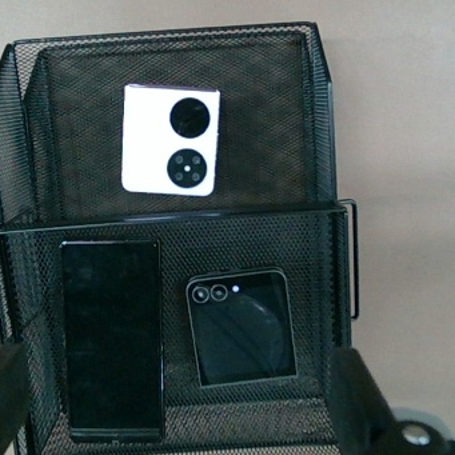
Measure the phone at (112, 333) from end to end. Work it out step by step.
Real size ~ 15.0 cm
Edges: (110, 242), (116, 440)
Size in the image = sqrt((116 - 110)**2 + (440 - 242)**2) = 198 px
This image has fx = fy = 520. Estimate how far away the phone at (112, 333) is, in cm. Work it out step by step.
Distance from the camera = focal length * real size / size in the image = 520 * 15.0 / 198 = 39.4 cm
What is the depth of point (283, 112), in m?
0.486
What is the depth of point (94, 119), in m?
0.486
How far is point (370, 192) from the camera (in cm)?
49.7
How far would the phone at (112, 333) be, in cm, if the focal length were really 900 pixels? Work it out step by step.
Distance from the camera = focal length * real size / size in the image = 900 * 15.0 / 198 = 68.2 cm
